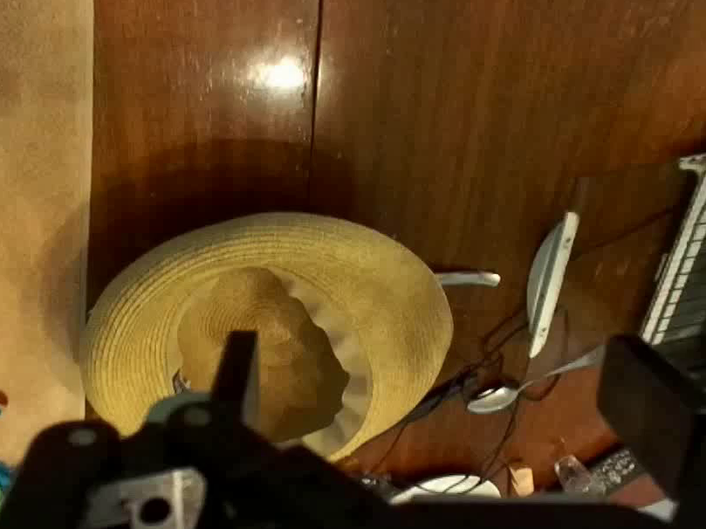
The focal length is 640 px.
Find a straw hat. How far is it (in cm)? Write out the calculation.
Pixel: (390, 291)
Endpoints: (94, 306), (447, 353)
Span in pixels = sqrt((447 - 94)**2 + (353 - 306)**2) = 356 px
True span ~ 30.9 cm
Distance from the camera = focal length * true span / span in pixels = 640 * 30.9 / 356 = 55.6 cm
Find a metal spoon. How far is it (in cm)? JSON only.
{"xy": [493, 400], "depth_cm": 81.7}
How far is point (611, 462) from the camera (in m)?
0.97
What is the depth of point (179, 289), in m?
0.50
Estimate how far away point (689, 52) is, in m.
0.60
